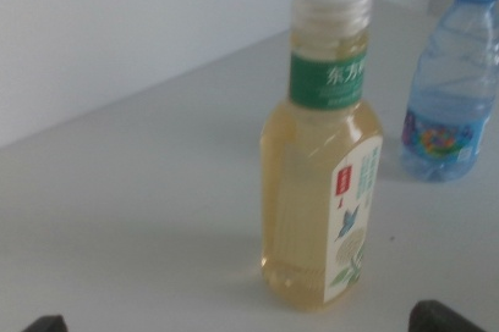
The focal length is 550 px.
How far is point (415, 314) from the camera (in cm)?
11.5
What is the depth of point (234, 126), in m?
0.571
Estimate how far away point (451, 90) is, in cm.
42.7
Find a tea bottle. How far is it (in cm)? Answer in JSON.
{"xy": [317, 197], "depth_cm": 31.9}
